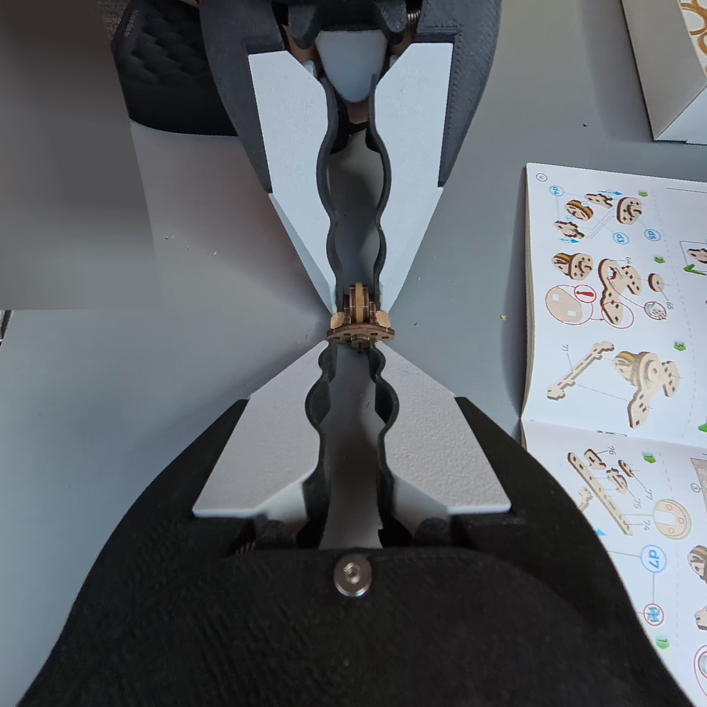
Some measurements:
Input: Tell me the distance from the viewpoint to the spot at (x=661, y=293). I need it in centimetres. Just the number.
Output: 15.4
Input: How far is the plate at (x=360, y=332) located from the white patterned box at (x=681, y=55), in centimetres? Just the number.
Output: 24.1
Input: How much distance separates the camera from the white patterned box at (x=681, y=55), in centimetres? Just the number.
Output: 17.4
